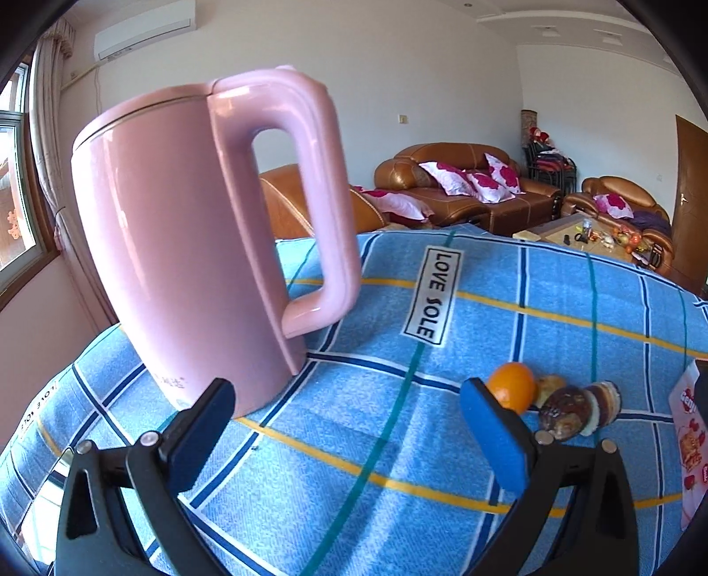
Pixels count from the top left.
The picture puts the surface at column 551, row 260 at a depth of 0.21 m.
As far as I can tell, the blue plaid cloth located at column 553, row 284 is 0.19 m from the camera.
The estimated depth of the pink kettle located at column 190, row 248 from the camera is 0.12 m.
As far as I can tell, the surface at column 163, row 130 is 0.09 m from the camera.
